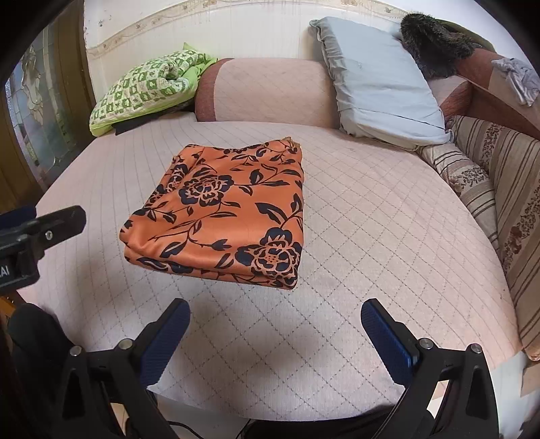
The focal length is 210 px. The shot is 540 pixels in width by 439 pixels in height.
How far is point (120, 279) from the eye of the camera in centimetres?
22.4

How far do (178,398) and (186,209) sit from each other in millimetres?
220

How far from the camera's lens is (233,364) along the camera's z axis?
0.576ft

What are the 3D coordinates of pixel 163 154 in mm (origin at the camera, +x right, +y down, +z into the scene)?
(-255, -186, 416)

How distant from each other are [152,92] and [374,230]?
727 millimetres

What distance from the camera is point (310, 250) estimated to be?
26.7cm

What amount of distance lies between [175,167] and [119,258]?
0.17m

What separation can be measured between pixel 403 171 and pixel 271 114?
42.3cm

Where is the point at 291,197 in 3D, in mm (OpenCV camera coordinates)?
(25, -45, 253)

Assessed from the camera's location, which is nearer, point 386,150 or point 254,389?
point 254,389

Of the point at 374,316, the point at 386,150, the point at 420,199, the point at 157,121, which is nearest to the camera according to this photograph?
the point at 374,316

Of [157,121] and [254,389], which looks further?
[157,121]

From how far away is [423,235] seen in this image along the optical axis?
0.895ft

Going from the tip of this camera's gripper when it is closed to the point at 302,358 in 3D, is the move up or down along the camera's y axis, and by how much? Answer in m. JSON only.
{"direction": "down", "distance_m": 0.089}

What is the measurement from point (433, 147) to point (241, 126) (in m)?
0.56

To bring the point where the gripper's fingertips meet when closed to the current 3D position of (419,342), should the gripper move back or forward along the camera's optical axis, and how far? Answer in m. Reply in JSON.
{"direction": "back", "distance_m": 0.068}

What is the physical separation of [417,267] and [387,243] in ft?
0.19

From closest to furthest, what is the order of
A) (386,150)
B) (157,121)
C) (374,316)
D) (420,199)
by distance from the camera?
1. (374,316)
2. (420,199)
3. (386,150)
4. (157,121)

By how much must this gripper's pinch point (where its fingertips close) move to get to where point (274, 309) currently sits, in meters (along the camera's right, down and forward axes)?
(0.002, 0.045, 0.086)

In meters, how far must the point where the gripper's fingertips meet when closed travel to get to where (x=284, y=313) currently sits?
0.10

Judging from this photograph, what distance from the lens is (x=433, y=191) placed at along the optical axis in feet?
1.19

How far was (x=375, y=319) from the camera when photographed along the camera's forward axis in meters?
0.09

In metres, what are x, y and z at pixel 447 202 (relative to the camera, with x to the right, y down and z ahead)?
(0.396, -0.072, 0.340)

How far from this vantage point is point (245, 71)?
0.52 metres

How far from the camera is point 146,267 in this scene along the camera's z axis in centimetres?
23.2

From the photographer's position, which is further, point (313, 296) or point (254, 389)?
point (313, 296)

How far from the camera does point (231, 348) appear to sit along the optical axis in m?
0.19
